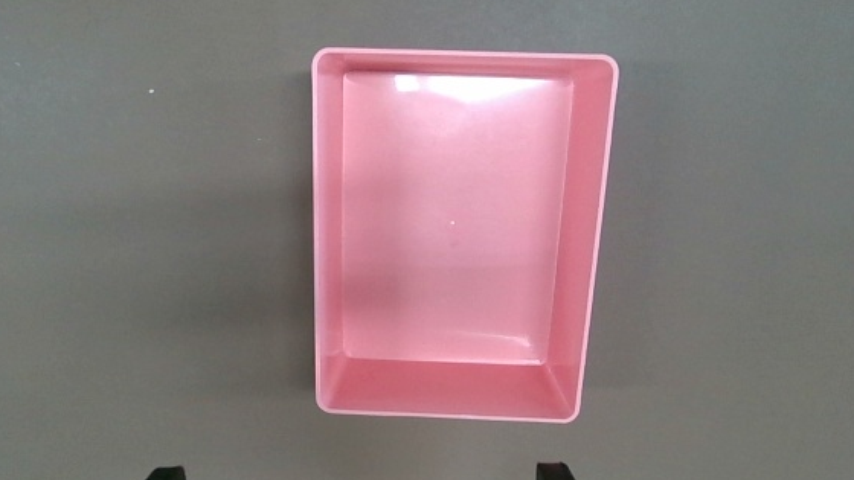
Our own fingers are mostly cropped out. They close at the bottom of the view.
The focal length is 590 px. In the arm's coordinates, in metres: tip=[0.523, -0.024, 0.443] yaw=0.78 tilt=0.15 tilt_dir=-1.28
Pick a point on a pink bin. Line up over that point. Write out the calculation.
Pink bin: at (452, 236)
Where the gripper would land: (417, 210)
Offset right in the picture ≈ 0.035 m
Offset up in the picture ≈ -0.027 m
Picture right, in the arm's axes = (cos(yaw), sin(yaw)) = (cos(0.78), sin(0.78)) = (0.711, 0.703)
Picture up, in the arm's axes = (-sin(yaw), cos(yaw)) = (-0.703, 0.711)
Move = offset right · picture right + offset up · picture up = 0.035 · (0.711, 0.703) + (-0.027) · (-0.703, 0.711) = (0.044, 0.005) m
Target = tip + move = (0.523, -0.024) + (0.044, 0.005) = (0.567, -0.019) m
Distance to move = √(0.044² + 0.005²) = 0.044 m
Lined up to begin with (within 0.02 m)? 0.044 ≥ 0.02, so no
